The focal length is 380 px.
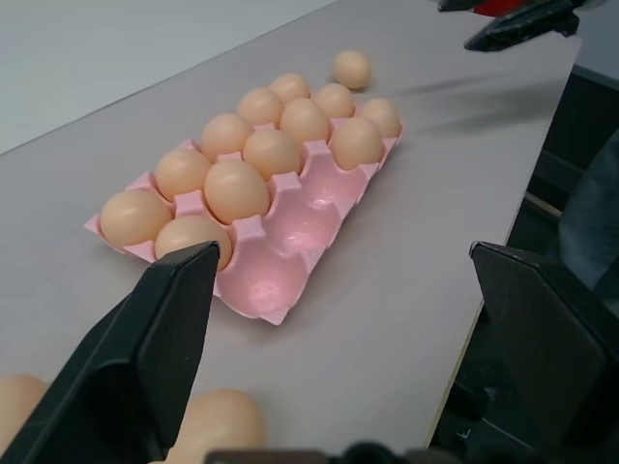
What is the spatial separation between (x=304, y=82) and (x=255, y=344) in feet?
0.758

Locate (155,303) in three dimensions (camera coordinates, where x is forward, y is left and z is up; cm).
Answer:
(6.8, 2.8, -1.2)

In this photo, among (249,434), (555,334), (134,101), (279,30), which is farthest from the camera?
(279,30)

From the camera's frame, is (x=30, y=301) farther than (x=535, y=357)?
Yes

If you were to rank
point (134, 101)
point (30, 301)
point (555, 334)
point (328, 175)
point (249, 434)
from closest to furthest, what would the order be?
point (555, 334), point (249, 434), point (30, 301), point (328, 175), point (134, 101)

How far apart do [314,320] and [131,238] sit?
0.375 ft

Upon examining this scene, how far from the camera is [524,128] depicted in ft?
1.240

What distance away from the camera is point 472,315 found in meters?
0.230

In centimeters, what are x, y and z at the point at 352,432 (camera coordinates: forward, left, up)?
(18.0, -2.0, -9.5)

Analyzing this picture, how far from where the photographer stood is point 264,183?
0.247 m

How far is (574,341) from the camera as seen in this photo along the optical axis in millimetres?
65

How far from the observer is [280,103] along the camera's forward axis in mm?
308

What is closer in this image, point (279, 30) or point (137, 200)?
point (137, 200)

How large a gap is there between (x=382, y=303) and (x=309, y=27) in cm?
43.9

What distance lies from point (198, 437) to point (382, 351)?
0.104 metres

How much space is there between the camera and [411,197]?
0.302 m

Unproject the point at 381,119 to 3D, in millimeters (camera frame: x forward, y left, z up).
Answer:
(303, -57, 91)

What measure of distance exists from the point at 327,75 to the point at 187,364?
0.405 meters

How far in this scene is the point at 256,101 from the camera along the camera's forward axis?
299mm

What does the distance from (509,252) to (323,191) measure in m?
0.199

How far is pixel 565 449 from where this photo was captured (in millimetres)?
64

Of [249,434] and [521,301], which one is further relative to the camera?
[249,434]

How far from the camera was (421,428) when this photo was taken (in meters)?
0.185
